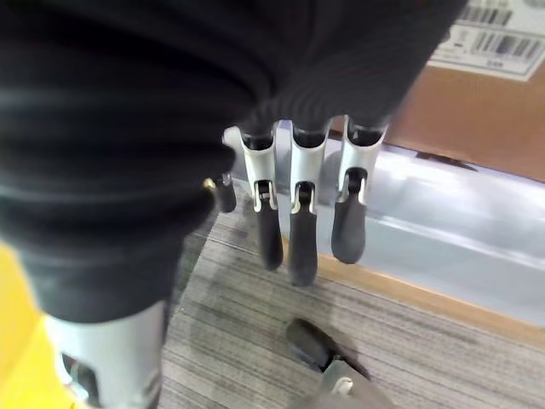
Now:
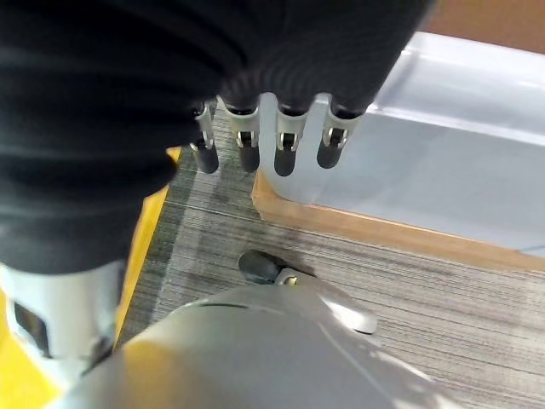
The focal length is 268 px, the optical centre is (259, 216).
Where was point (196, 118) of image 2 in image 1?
on the gripper
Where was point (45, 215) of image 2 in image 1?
on the gripper
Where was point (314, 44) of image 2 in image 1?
on the gripper
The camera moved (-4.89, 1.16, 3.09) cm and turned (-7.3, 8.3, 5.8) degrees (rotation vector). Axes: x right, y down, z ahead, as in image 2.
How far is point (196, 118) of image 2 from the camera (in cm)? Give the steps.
Same point in image 1: it moves with the camera, so can't triangulate
Depth ≈ 5.9 cm
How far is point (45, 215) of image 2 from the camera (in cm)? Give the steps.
Same point in image 1: it moves with the camera, so can't triangulate
Depth ≈ 4.4 cm
